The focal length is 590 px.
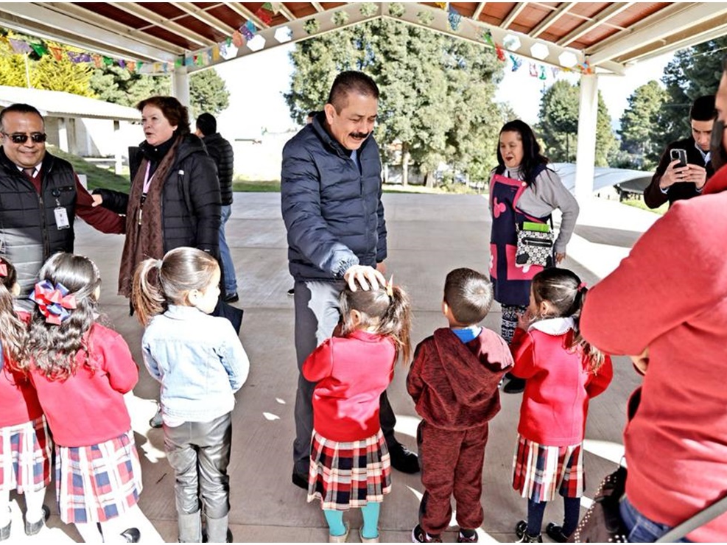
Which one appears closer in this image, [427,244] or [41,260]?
[41,260]

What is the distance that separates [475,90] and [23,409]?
25135mm

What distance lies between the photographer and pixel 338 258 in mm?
2112

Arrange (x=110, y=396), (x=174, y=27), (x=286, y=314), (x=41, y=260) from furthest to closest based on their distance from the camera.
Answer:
(x=174, y=27) → (x=286, y=314) → (x=41, y=260) → (x=110, y=396)

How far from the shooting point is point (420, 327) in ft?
15.5

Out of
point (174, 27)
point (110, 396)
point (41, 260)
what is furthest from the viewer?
point (174, 27)

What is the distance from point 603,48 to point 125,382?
9039 mm

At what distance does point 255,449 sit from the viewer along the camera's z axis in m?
2.84

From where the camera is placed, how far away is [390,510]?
7.82 ft

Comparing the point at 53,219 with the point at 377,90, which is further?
the point at 53,219

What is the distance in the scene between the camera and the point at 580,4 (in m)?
6.86

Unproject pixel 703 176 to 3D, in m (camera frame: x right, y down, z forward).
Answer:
(1.57, -0.44, 2.66)

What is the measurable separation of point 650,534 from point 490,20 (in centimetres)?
915

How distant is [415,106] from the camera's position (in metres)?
23.6

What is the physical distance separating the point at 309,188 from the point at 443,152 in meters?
23.2

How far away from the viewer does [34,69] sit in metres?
31.7

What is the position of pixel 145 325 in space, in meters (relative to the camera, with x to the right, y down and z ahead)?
(-0.78, 0.19, 2.15)

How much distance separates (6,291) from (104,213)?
1.12 meters

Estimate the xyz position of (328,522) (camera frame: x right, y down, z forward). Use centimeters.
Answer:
(-13, 92, 218)

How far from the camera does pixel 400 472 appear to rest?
105 inches

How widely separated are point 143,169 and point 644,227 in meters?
8.55

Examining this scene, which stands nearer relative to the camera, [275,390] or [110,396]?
[110,396]

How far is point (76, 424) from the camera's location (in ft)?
6.73
